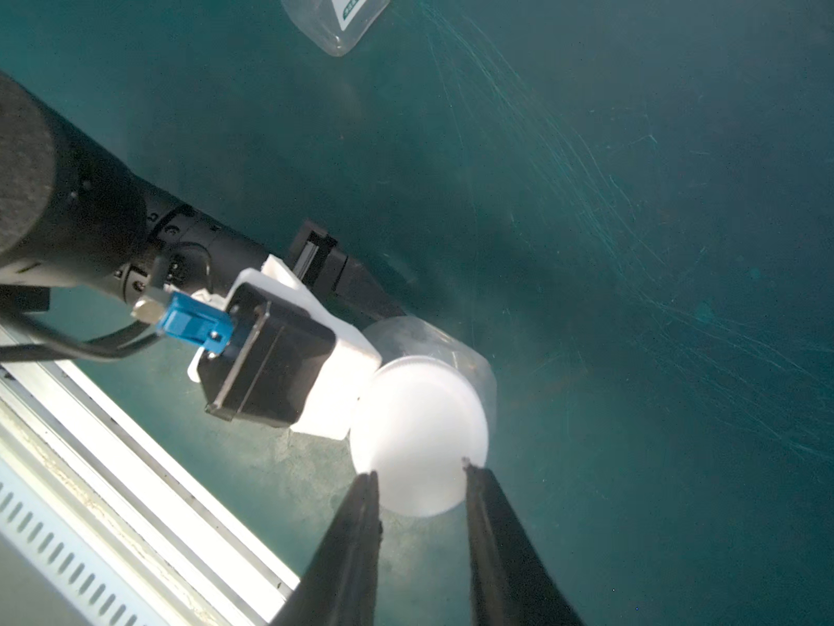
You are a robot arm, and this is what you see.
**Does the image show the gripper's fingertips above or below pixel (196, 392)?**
below

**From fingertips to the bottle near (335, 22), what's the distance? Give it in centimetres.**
31.5

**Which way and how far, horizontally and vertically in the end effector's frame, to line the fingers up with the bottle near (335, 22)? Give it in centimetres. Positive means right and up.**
[-6.3, 14.3]

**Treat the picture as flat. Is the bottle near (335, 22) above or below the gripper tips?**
above

